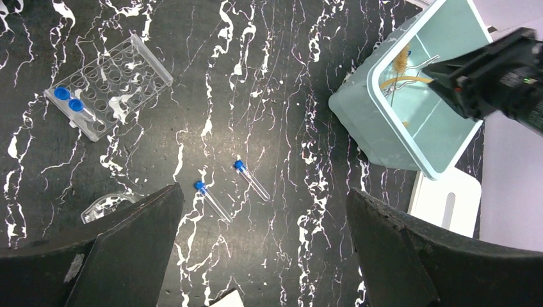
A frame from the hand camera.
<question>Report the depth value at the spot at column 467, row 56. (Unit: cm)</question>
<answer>37.7 centimeters or so.</answer>
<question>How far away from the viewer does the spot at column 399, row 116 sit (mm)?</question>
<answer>About 589 millimeters from the camera.</answer>
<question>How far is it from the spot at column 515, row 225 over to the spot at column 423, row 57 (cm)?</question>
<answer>~46.5 centimeters</answer>
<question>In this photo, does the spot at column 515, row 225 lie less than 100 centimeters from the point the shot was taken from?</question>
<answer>yes</answer>
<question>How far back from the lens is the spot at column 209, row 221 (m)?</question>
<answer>The depth is 0.431 meters.</answer>
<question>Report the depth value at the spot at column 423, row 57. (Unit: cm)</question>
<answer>The spot at column 423, row 57 sits about 58.1 centimeters away.</answer>
